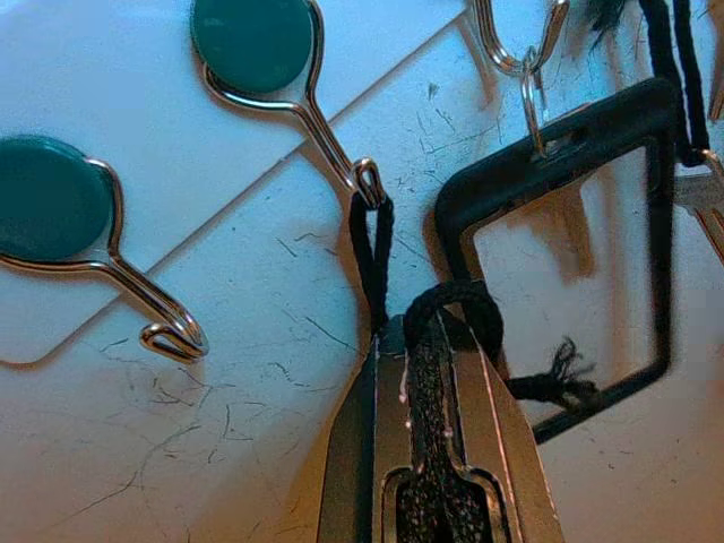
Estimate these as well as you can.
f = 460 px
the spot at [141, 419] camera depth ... 0.100 m
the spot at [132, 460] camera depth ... 0.103 m
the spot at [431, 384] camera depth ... 0.080 m
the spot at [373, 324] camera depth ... 0.112 m
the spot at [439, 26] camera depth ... 0.092 m
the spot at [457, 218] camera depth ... 0.109 m
